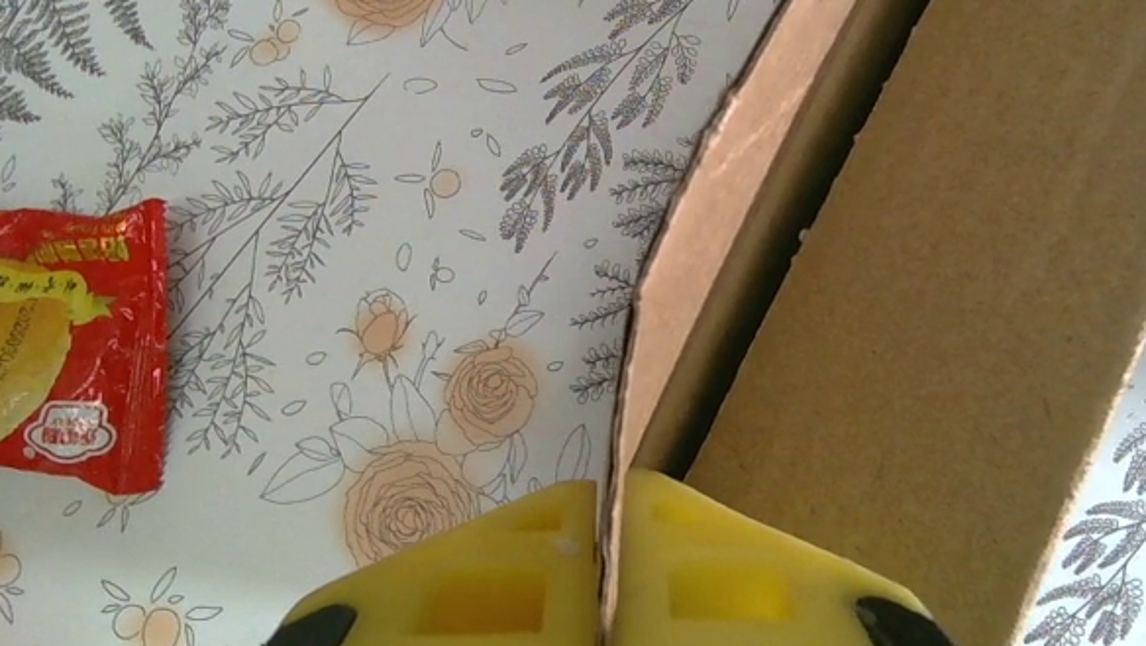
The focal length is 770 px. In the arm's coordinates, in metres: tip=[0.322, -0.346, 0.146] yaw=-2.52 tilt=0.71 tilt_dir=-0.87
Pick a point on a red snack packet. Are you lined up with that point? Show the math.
Red snack packet: pixel (59, 289)
Where the gripper would land if lowered straight down: (633, 469)
Gap right in the image ≈ -0.169 m
Gap up in the image ≈ 0.052 m
Image right, in the arm's axes = (cos(yaw), sin(yaw)) = (cos(-2.52), sin(-2.52)) = (-0.813, -0.582)
Image up, in the arm's axes = (-sin(yaw), cos(yaw)) = (0.582, -0.813)
Move = gap right × image right + gap up × image up = -0.169 × (-0.813, -0.582) + 0.052 × (0.582, -0.813) = (0.168, 0.056) m
Target = tip + move = (0.322, -0.346) + (0.168, 0.056) = (0.490, -0.290) m
Length of the move = √(0.168² + 0.056²) = 0.177 m
Lined up (within 0.02 m)? 0.177 ≥ 0.02, so no
